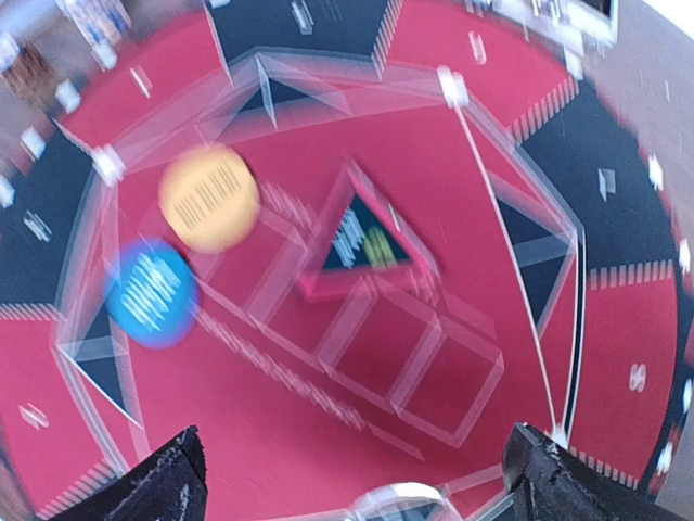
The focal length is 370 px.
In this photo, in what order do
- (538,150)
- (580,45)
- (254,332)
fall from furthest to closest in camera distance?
(580,45) > (538,150) > (254,332)

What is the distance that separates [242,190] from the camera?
0.170m

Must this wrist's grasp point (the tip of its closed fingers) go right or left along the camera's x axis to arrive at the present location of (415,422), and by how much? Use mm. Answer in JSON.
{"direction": "right", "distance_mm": 27}

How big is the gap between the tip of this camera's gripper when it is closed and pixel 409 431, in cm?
6.7

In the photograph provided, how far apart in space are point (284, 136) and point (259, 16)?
101 mm

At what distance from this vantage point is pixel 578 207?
175mm

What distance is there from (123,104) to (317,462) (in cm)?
22.9

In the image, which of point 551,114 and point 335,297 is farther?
point 551,114

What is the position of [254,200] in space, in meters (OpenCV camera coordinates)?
(-0.047, -0.028, 0.172)

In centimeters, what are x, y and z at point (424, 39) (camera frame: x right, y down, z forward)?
(4.5, -13.5, 19.7)

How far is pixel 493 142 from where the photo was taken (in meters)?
0.182

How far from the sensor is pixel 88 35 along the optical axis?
0.202m

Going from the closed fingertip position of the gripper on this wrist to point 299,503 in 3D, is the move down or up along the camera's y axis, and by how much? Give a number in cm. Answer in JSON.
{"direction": "down", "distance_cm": 5.8}

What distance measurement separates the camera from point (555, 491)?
65 millimetres

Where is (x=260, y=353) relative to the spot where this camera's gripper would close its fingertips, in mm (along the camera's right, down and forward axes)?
(-42, -12, 65)

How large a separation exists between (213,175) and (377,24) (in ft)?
0.454

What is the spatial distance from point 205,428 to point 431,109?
0.197m

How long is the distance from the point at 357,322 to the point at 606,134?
19.4cm

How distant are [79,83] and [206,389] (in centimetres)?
22.6

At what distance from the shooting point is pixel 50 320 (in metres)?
0.156

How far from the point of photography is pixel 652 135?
19.2cm

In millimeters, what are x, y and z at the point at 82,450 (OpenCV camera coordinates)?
(-145, 104, 142)

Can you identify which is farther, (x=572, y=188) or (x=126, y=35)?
(x=126, y=35)

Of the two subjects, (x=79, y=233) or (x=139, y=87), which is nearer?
(x=79, y=233)

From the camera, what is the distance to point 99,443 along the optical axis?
0.143m

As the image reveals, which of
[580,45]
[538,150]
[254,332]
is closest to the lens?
[254,332]

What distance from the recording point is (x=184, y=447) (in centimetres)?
8.2
